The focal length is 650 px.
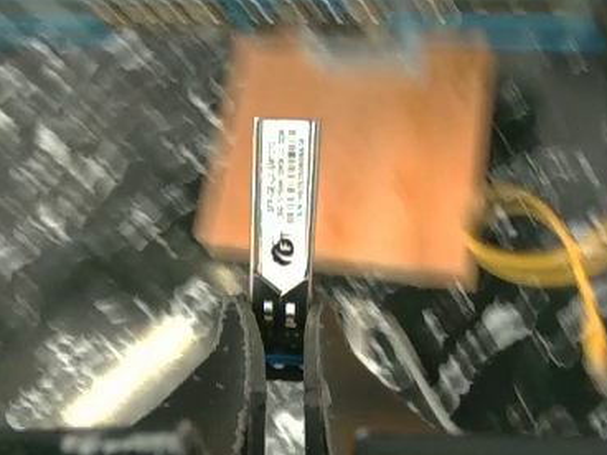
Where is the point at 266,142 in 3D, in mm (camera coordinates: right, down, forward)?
(-7, -17, 130)

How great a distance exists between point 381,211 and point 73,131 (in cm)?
30.2

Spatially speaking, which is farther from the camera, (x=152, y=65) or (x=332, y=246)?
(x=152, y=65)

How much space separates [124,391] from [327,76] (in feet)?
1.052

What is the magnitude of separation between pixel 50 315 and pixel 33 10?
0.337 m

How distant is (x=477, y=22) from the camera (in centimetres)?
26.1

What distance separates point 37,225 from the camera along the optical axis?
0.587 m

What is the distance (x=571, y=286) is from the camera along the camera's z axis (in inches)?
19.95

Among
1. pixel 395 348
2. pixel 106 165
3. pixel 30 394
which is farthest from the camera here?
pixel 106 165

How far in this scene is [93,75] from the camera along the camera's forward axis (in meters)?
0.621

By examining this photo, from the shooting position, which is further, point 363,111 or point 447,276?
point 363,111

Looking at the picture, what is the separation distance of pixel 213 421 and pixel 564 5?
22.9 cm

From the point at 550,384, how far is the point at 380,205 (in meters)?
0.190

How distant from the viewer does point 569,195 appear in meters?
0.526

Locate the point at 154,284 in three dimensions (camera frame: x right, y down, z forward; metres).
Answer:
(-0.129, 0.049, 0.556)

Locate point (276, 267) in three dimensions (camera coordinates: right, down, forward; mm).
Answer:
(-6, 9, 137)

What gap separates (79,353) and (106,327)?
3.2 centimetres

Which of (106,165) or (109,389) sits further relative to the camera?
(106,165)

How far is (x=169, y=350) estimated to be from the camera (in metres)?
0.539

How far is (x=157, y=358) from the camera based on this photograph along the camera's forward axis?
21.20 inches

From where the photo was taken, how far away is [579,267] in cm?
47.4

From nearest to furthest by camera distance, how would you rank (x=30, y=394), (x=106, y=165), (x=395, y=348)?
(x=395, y=348)
(x=30, y=394)
(x=106, y=165)

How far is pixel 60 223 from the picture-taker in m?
0.584
